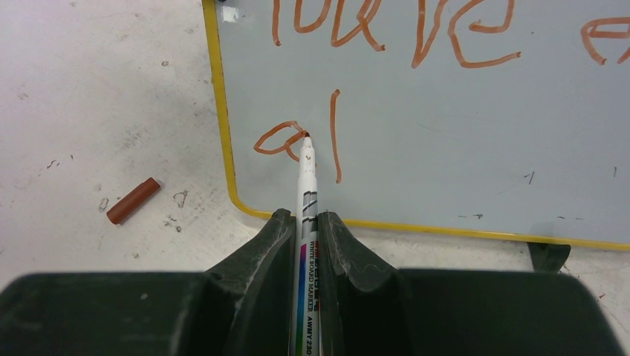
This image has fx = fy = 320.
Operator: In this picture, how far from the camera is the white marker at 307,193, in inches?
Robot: 5.9 in.
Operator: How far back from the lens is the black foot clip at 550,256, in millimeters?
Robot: 220 mm.
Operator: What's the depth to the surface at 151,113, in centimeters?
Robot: 28.7 cm.
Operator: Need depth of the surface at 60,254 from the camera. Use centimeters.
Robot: 23.6 cm.
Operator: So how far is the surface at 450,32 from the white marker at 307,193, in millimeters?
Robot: 99 mm.
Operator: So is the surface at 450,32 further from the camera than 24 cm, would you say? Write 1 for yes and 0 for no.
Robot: 0
